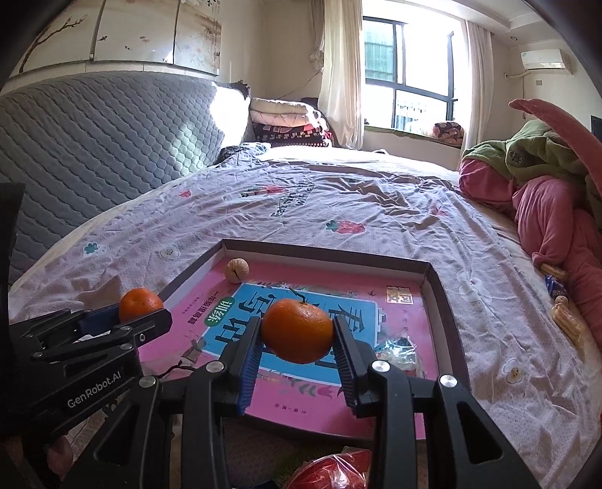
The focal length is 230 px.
### Please report the distance between the lens and pixel (359, 195). Measure in centimeters. Tell me briefly.
58.9 centimetres from the camera.

### So how far away from us is pixel (336, 123) in this picture (centimeters)? Tell me briefly.
Somewhere near 212.7 centimetres.

### Depth to pixel (228, 400), please. Measure in centimeters. Tell me briefly.
Approximately 6.2 centimetres.

